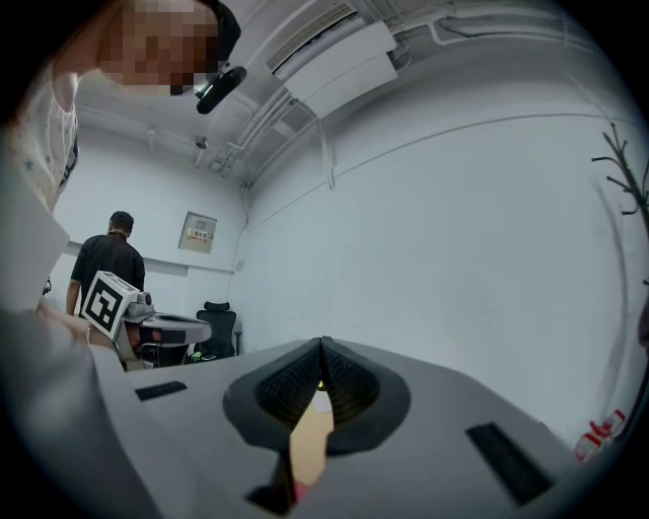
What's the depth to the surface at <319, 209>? The range from the camera to the surface at <319, 209> is 1277 millimeters.
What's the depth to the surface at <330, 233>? The range from the camera to the surface at <330, 233> is 1156 millimeters.
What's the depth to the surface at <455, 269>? The range from the camera to the surface at <455, 269> is 603 millimeters.
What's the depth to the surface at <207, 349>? The range from the camera to the surface at <207, 349> is 1412 millimeters.
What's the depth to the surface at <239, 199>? The range from the camera to the surface at <239, 199> is 2350 millimeters.
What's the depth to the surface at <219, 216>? The range from the camera to the surface at <219, 216> is 2088 millimeters.
